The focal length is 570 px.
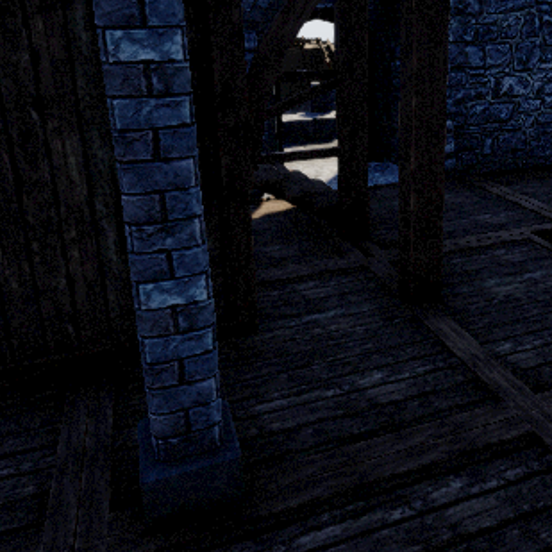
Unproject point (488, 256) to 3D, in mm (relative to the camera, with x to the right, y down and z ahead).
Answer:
(2550, -248, 6583)

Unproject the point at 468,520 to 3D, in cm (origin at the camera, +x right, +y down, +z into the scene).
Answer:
(110, 135, 334)

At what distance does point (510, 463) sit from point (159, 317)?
2359 mm

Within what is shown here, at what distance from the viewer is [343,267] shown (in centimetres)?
653

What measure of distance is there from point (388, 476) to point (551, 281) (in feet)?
11.0

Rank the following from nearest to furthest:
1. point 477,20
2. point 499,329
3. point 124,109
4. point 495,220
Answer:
point 124,109 < point 499,329 < point 495,220 < point 477,20

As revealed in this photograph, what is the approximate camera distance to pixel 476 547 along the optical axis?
125 inches

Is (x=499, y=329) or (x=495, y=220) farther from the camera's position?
(x=495, y=220)

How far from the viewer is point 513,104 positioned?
31.2 ft

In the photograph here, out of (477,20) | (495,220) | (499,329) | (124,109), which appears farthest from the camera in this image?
(477,20)

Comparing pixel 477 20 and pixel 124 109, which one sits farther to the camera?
pixel 477 20

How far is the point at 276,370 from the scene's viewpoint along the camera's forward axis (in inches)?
191

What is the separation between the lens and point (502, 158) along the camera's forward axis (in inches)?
389

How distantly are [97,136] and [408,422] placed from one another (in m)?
2.99

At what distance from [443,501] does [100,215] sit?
3.04m

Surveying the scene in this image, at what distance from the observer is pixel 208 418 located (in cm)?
341

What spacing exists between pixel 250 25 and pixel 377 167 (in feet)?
12.6

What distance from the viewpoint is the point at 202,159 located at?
4.45 m

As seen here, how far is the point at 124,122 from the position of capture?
105 inches

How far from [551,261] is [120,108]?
538 centimetres

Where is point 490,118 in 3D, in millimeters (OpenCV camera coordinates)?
(3850, -2824, 9529)

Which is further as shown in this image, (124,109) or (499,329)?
(499,329)

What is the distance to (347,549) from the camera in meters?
3.29
